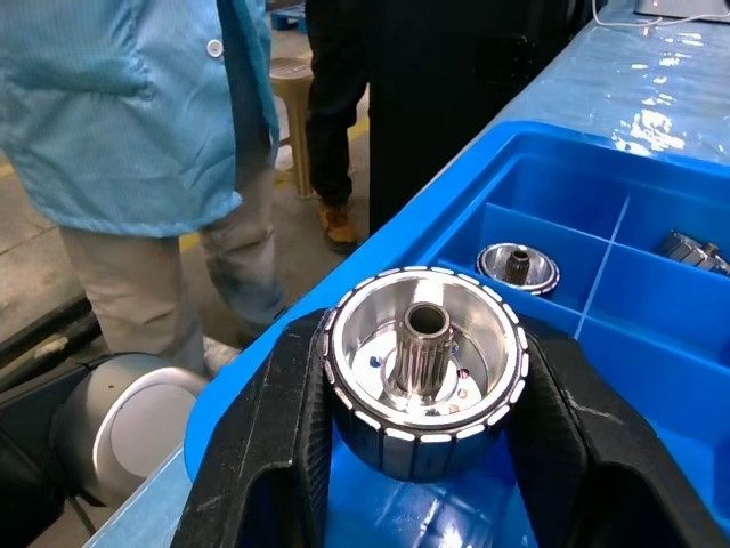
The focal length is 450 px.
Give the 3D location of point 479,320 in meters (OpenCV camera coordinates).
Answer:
(0.022, 0.008, 0.084)

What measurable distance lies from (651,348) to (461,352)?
9.6 cm

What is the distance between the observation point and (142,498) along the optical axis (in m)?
0.135

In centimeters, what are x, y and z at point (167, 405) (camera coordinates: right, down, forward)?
(-12.8, 8.6, 29.4)

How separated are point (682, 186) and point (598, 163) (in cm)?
3.7

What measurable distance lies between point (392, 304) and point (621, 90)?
49.8cm

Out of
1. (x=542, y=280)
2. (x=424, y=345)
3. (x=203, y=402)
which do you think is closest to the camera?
(x=424, y=345)

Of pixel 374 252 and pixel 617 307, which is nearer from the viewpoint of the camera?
pixel 374 252

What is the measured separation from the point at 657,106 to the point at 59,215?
2.145 ft

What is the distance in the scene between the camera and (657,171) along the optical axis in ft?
0.668

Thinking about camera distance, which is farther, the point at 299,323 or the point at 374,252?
the point at 374,252

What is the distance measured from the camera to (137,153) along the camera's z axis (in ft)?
1.591

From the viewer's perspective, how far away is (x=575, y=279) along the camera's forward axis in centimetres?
18.9

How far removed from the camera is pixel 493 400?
7.0cm

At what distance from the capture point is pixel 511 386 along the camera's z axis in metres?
0.072

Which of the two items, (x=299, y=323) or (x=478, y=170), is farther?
(x=478, y=170)

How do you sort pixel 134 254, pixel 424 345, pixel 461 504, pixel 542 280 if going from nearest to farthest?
pixel 424 345 < pixel 461 504 < pixel 542 280 < pixel 134 254

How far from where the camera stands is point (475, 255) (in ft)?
0.663

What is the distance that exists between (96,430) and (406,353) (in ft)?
0.857

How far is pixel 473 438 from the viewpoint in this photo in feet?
0.228

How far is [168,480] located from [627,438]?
13.1 cm

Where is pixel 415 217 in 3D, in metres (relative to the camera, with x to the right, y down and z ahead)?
(0.020, -0.021, 0.163)

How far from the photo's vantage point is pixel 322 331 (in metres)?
0.084
